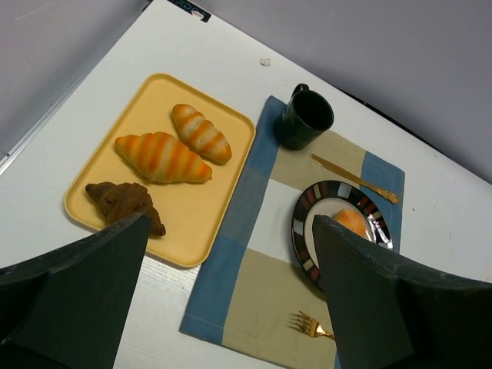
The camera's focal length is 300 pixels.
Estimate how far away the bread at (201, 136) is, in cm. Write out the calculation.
Real size ≈ 12.9 cm
Opposite edges: (173, 108), (226, 161)
Size in the image = √((226 - 173)² + (161 - 108)²) = 75 px
Distance = focal length · real size / size in the image = 300 · 12.9 / 75 = 51.6 cm
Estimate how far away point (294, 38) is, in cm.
67.7
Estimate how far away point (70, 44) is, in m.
0.472
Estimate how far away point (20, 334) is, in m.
0.067
